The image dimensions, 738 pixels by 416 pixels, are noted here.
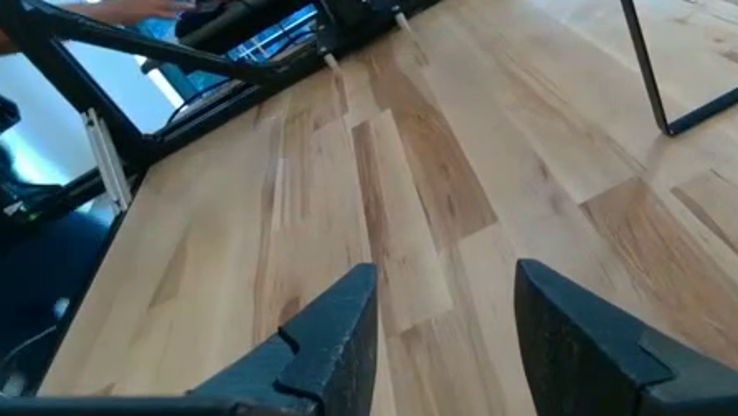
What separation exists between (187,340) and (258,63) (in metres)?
0.44

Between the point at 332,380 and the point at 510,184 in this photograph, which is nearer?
the point at 332,380

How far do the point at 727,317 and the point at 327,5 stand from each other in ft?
1.96

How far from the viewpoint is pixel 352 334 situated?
74mm

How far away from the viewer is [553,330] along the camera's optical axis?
3.23 inches

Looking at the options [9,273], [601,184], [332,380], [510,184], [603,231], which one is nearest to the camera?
[332,380]

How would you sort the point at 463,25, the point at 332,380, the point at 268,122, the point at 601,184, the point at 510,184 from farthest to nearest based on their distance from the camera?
the point at 268,122 → the point at 463,25 → the point at 510,184 → the point at 601,184 → the point at 332,380

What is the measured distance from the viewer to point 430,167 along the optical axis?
413 millimetres

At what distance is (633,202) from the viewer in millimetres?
286

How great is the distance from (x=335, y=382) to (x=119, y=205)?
0.72m

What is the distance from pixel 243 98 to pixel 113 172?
0.642ft

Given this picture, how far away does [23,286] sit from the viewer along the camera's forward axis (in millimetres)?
836

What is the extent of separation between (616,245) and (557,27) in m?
0.28

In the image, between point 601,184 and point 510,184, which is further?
point 510,184

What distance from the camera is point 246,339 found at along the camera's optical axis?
37.4 cm

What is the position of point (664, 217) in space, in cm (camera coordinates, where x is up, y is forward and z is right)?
(-0.5, 26.8, 15.3)

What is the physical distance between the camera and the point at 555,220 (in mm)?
307

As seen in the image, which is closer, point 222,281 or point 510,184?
point 510,184

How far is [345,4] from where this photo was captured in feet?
2.25

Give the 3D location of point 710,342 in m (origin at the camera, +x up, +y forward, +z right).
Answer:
(-0.055, 0.213, 0.141)

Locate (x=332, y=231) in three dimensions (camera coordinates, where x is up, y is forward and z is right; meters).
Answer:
(-0.018, 0.416, -0.027)

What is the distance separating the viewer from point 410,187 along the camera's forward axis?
0.41 meters

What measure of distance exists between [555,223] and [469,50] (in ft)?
0.94
